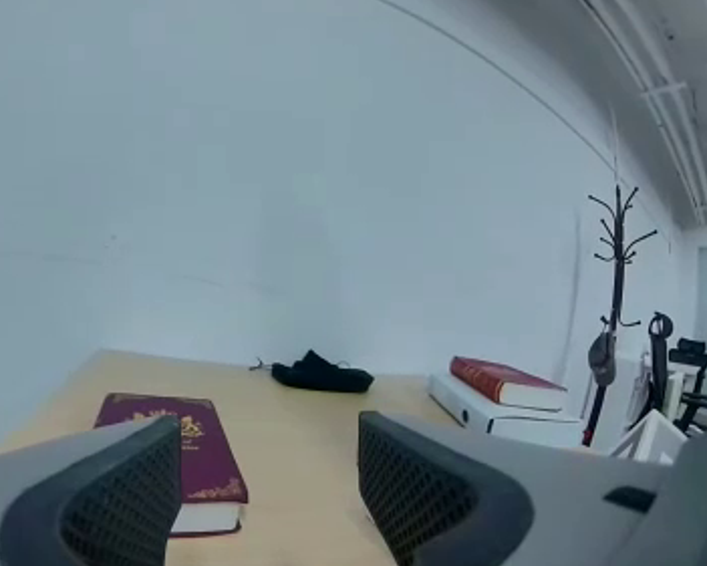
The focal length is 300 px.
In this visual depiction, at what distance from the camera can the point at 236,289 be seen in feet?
2.407

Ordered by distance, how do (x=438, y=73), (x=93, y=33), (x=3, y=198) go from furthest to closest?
(x=438, y=73) → (x=93, y=33) → (x=3, y=198)

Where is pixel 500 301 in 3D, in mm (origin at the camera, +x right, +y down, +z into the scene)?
(602, 75, 1255)

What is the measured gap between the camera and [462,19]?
1173 mm

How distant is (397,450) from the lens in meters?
0.078

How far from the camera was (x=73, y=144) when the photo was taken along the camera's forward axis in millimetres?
497

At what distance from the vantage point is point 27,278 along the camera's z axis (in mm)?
460

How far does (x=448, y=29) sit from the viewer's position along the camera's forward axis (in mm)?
1118

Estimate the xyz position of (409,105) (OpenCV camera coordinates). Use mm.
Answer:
(220, -609, 996)

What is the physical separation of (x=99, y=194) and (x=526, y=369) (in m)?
1.772

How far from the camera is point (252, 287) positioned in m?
0.755

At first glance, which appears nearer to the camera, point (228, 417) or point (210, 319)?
point (228, 417)

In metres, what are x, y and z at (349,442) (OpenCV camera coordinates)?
(0.002, 0.259, 0.477)

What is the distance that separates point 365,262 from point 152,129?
27.57 inches

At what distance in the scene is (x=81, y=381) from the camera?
0.385 m

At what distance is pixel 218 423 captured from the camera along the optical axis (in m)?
0.343

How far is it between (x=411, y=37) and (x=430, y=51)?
9.2 cm

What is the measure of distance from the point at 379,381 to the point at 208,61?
3.400 feet

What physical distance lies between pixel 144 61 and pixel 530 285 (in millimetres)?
1674

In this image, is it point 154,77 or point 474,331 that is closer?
point 154,77

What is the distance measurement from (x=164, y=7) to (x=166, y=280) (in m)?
0.820

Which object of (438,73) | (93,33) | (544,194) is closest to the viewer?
(93,33)
